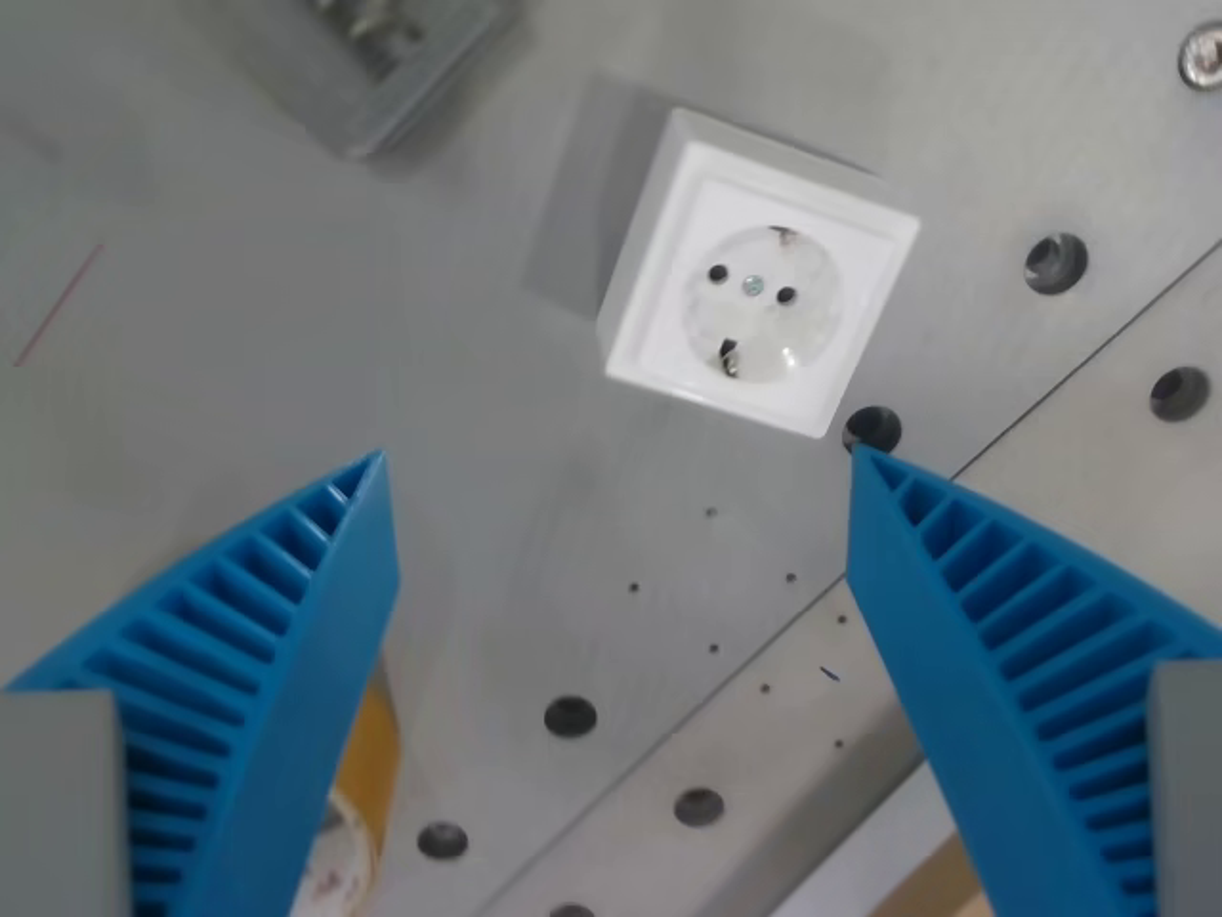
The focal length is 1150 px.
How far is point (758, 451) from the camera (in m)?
0.358
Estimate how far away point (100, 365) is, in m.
0.336
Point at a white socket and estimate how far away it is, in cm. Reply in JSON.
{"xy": [766, 249], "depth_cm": 29.2}
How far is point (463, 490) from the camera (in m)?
0.359
